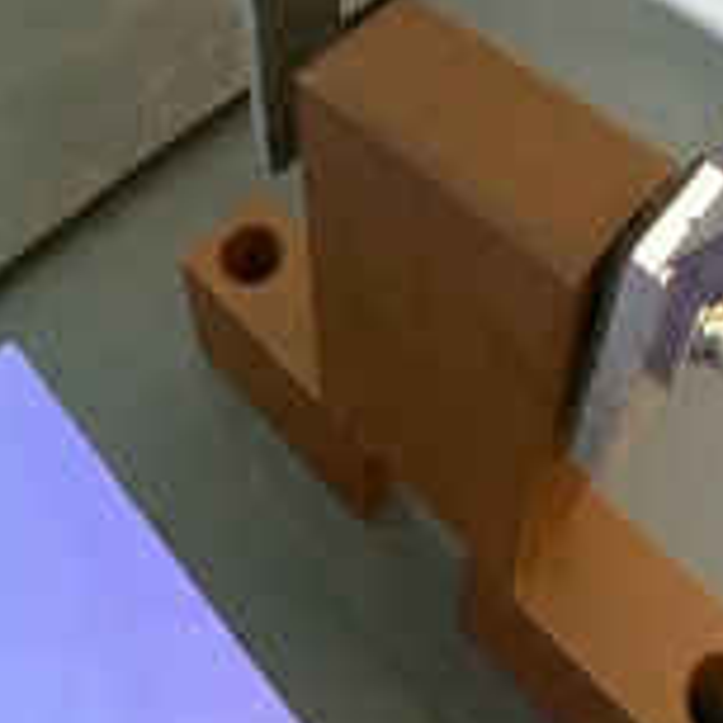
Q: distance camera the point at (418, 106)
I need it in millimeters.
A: 129
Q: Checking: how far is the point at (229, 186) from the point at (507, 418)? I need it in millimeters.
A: 174
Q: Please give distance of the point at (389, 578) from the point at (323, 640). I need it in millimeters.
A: 21
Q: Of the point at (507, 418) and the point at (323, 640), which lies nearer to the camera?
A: point at (507, 418)
